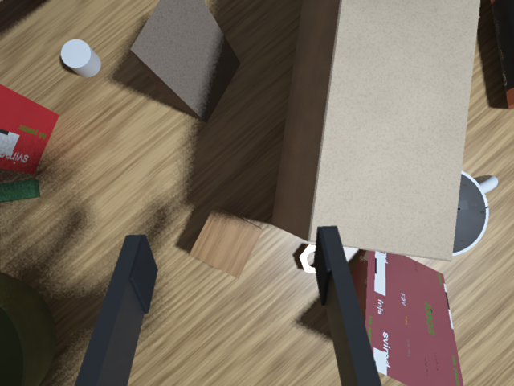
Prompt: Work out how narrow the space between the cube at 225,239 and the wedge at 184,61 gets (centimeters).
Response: 8.4

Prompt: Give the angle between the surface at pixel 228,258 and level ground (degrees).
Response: 0

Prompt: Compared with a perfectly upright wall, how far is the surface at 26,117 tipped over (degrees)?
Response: 0

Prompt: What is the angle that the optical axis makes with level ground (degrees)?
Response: 86

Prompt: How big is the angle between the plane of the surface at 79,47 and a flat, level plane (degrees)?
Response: 0

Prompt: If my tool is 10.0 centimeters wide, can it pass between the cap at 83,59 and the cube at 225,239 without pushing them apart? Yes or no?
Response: yes

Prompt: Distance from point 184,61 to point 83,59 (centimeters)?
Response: 11.0

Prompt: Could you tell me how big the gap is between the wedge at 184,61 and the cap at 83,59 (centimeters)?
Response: 7.3

